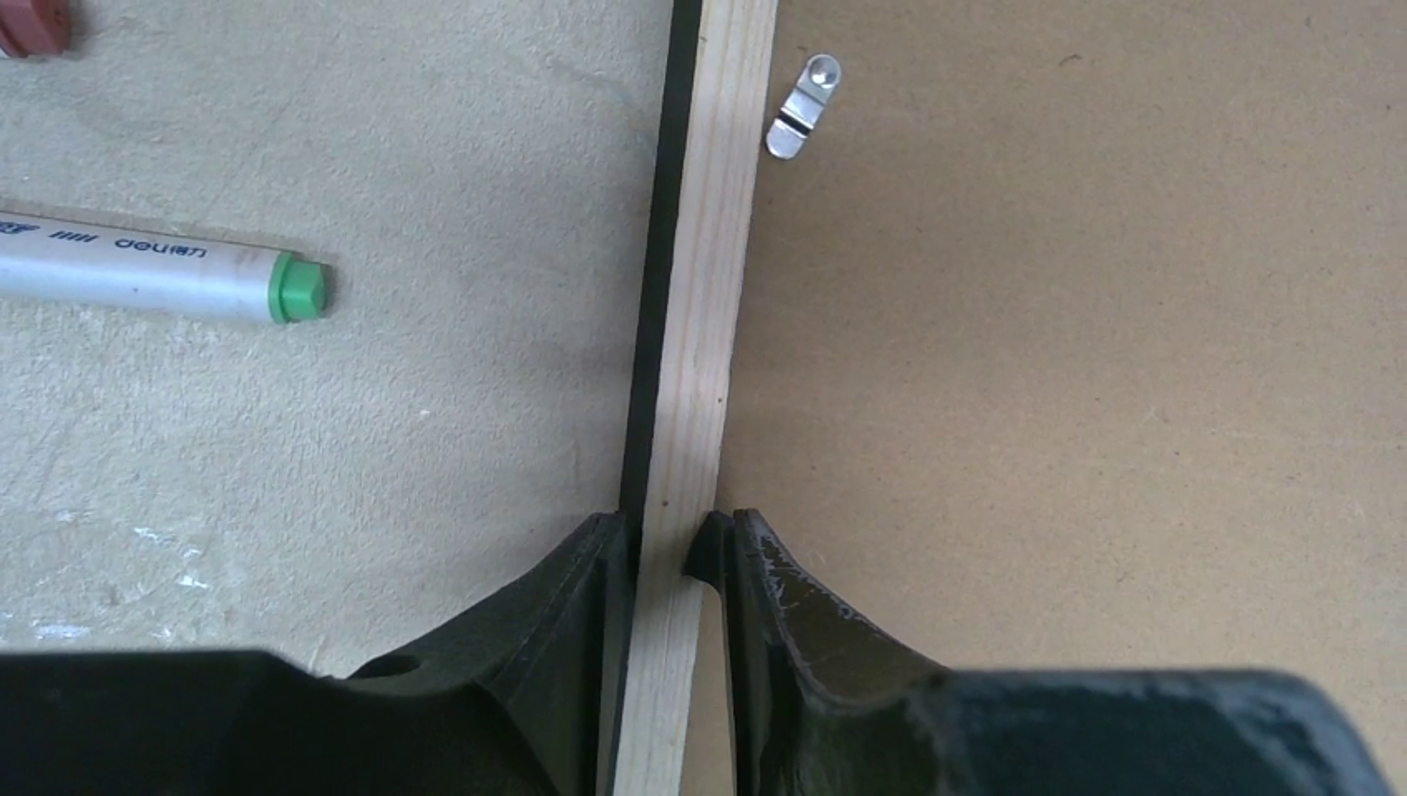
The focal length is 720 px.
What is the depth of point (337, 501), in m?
0.140
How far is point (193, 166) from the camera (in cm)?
12.3
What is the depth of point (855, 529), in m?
0.185
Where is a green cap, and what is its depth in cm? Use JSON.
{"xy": [301, 289], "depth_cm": 12.3}
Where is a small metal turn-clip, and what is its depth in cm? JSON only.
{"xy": [803, 103], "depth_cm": 15.8}
